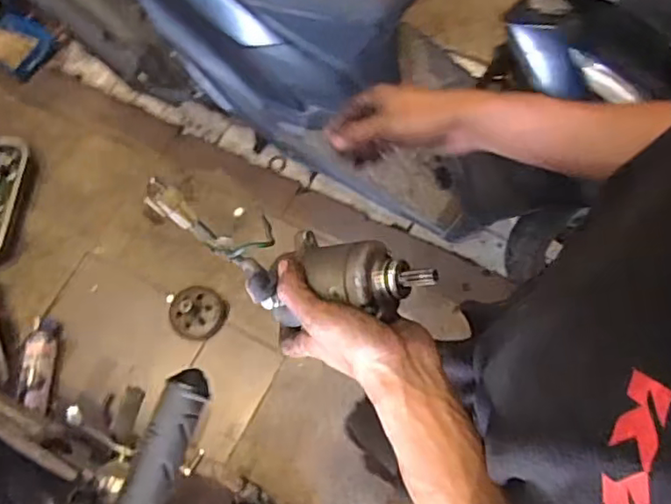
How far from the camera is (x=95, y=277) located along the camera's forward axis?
1.69 m

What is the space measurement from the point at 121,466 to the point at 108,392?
0.41 m

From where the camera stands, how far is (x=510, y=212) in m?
1.09

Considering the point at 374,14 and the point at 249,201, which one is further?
the point at 249,201

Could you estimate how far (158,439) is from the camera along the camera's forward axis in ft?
1.35

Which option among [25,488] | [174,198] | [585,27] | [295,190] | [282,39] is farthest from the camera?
[295,190]

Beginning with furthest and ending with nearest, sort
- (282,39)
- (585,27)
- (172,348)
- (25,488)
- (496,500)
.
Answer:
1. (172,348)
2. (282,39)
3. (25,488)
4. (585,27)
5. (496,500)

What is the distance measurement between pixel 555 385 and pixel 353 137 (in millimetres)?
356

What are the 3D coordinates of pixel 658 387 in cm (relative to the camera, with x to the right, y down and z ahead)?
(10.5, 4.4, 18.8)

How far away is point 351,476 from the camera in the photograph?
144.5 centimetres

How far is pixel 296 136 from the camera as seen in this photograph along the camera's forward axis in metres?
1.34

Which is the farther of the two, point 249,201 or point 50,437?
point 249,201

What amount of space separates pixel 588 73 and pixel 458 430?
0.50 metres

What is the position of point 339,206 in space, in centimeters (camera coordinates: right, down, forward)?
(1.5, -13.0, 171.2)

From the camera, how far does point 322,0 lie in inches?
40.58

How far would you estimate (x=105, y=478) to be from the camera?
1080 millimetres

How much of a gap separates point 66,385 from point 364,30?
3.722ft

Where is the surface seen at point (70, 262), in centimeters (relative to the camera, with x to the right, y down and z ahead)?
(-73.2, 2.9, 170.9)

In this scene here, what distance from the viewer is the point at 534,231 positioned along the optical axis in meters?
1.22

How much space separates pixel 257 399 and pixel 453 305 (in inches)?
22.22

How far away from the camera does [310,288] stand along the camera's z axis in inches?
16.98

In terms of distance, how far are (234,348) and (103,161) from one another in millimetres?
717

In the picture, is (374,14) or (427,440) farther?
(374,14)
